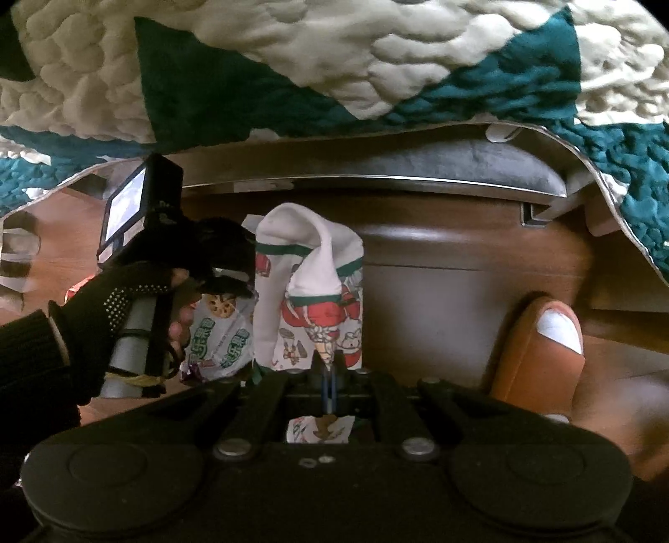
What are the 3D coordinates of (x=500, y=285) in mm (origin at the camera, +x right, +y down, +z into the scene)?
(208, 2, 338)

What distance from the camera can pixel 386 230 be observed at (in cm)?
36.2

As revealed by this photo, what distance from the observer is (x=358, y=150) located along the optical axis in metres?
0.267

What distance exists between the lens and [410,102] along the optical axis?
12.6cm

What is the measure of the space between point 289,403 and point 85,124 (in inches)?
7.10

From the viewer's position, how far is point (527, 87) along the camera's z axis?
0.095 m

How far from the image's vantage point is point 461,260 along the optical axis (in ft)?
1.137

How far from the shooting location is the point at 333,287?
0.127m

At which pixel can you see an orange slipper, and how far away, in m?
(540, 351), 0.279 m

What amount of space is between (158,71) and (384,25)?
0.093 m

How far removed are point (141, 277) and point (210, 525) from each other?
0.175 metres

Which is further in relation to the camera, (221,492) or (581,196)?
(581,196)

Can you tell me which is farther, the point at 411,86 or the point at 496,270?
the point at 496,270

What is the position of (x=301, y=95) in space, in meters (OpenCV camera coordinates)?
(-0.012, -0.087, 0.124)

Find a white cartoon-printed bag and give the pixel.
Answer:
[310,293]

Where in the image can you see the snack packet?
(222, 330)

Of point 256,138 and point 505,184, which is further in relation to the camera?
point 505,184

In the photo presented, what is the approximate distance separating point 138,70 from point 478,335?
39.2 centimetres

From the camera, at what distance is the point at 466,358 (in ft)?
1.124

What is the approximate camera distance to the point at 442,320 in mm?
348

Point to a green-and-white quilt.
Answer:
(335, 63)
